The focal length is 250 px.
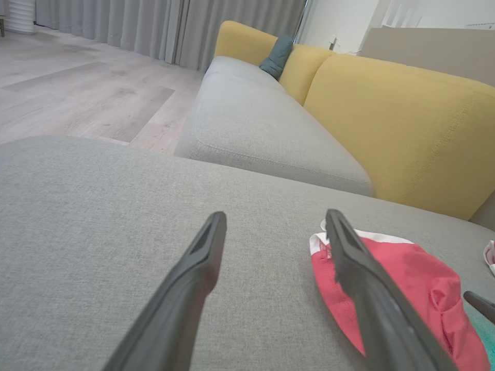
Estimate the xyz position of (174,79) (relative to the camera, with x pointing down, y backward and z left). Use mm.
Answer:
(-1062, -2650, 725)

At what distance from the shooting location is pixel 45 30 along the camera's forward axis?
2.968 metres

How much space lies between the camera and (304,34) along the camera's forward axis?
2984 millimetres

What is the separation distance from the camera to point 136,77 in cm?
229.8

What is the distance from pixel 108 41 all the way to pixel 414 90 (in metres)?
3.697

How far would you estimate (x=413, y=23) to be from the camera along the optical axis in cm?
156.8

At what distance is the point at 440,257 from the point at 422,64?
3.759 ft

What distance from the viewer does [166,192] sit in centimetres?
32.8

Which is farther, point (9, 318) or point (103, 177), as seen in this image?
point (103, 177)

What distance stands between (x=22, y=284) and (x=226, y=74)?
57.82 inches

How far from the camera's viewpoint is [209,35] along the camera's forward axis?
3.340 meters

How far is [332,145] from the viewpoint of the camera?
0.823 metres

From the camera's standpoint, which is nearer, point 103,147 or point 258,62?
point 103,147

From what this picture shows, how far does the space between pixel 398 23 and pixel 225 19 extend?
2346 mm

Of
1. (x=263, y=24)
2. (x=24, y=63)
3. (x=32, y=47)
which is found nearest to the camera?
(x=24, y=63)

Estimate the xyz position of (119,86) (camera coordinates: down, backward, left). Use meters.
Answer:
(-0.710, -1.925, 0.918)

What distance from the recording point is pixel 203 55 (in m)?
3.444

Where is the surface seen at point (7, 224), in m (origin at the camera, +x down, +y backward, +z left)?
(0.035, -0.234, 0.211)

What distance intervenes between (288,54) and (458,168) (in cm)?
196.3

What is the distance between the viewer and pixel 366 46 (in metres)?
1.631

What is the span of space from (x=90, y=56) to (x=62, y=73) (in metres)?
0.764

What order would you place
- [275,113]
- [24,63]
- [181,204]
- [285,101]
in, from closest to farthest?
1. [181,204]
2. [275,113]
3. [285,101]
4. [24,63]

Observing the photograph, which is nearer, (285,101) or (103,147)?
(103,147)
